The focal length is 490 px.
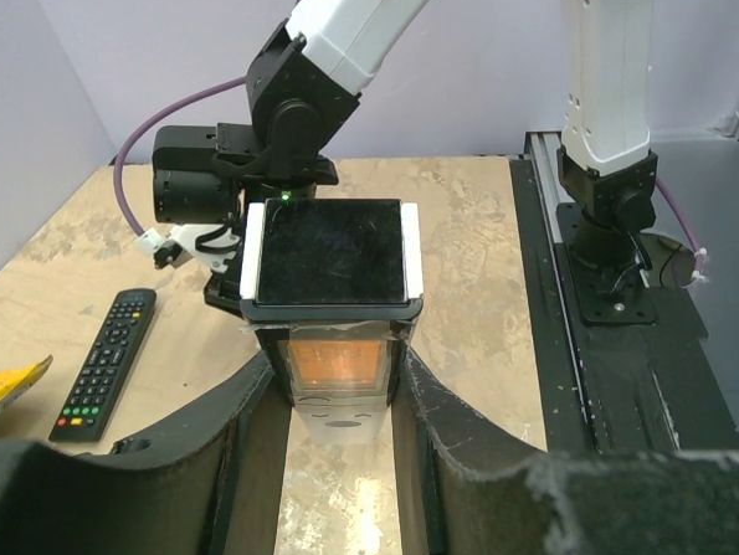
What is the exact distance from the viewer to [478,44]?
2.225 feet

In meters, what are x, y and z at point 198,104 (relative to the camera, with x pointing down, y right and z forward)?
(-0.288, -0.286, 0.802)

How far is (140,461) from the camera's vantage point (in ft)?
0.208

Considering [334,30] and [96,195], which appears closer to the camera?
[334,30]

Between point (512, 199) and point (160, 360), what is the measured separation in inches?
19.12

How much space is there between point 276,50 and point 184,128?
0.293ft

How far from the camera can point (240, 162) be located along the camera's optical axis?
13.40 inches

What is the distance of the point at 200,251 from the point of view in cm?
42.3

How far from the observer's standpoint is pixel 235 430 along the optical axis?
0.083 m

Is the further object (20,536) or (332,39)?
(332,39)

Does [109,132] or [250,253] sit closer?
[250,253]

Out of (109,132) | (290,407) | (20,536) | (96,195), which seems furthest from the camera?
(109,132)

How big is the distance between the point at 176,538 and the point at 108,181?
0.883 m

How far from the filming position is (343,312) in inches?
3.00

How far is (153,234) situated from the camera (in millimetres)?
438

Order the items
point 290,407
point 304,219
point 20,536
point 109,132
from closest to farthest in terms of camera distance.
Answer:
point 20,536 < point 304,219 < point 290,407 < point 109,132

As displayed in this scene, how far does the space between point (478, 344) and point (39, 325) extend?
1.696ft

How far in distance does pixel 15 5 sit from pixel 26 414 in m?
0.586

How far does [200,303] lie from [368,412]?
1.564 ft

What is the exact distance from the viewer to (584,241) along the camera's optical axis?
522mm

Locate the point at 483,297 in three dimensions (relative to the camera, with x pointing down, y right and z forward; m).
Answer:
(0.022, 0.127, 0.539)

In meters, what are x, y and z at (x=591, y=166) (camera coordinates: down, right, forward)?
(-0.099, 0.200, 0.432)

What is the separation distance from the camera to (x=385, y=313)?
0.076 meters
